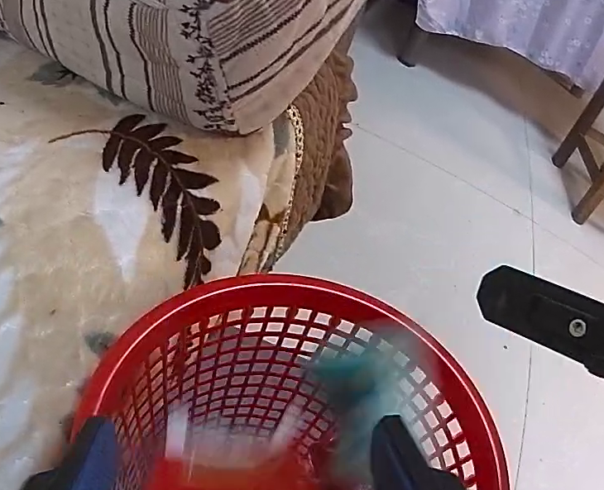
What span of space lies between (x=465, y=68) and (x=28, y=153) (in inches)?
74.06

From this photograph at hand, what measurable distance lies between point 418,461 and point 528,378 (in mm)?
899

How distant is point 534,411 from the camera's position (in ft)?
2.69

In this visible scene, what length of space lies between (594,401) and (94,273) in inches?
39.33

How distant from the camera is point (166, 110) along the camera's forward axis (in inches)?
13.10

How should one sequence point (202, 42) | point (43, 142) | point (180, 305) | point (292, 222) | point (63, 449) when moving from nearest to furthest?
point (63, 449) → point (180, 305) → point (202, 42) → point (43, 142) → point (292, 222)

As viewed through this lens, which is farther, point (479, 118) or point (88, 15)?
point (479, 118)

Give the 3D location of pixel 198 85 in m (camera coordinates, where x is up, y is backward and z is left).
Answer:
(0.098, -0.296, 0.061)

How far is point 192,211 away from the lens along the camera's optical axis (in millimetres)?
315

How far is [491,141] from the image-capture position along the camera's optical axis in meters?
1.48

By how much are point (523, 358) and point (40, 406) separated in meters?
0.90

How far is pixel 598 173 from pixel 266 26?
1382mm

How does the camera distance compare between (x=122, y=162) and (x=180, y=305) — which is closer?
(x=180, y=305)

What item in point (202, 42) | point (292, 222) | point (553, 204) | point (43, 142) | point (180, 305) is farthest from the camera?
point (553, 204)

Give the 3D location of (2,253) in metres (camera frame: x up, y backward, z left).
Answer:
(-0.002, -0.237, 0.158)

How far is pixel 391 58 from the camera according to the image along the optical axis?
1679 mm

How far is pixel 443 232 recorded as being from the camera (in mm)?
1079

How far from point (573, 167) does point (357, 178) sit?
965 mm

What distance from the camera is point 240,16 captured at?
25.3cm

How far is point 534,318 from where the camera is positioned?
0.482 feet

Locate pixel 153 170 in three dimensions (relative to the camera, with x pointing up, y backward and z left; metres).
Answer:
(0.049, -0.316, 0.094)

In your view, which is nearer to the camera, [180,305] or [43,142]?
[180,305]

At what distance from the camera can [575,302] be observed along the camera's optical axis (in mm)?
135
